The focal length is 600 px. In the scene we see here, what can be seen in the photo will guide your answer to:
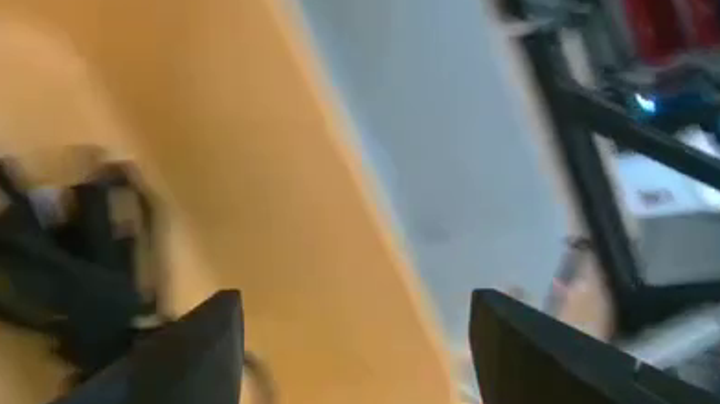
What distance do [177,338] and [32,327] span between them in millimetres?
102

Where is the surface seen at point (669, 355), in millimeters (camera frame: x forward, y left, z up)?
(571, -285, -143)

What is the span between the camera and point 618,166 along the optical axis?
2.125 feet

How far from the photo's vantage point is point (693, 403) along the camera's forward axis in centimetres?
6.7

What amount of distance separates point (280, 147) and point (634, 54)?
4.176 metres

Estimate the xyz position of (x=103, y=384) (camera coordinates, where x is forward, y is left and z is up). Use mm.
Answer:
(66, 30, -21)

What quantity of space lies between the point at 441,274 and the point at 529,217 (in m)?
0.053

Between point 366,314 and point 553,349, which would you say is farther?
point 366,314

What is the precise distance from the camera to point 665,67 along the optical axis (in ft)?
12.379

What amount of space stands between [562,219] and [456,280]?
6.0cm

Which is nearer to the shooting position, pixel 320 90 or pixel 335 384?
pixel 320 90

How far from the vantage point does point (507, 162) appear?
301 millimetres

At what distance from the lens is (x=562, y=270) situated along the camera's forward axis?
288 millimetres

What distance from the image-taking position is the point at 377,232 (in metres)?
0.184

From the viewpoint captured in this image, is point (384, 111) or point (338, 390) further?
point (384, 111)

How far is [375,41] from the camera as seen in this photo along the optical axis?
30.4 centimetres

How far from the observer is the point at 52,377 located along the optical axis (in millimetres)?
166

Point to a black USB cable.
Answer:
[56,256]
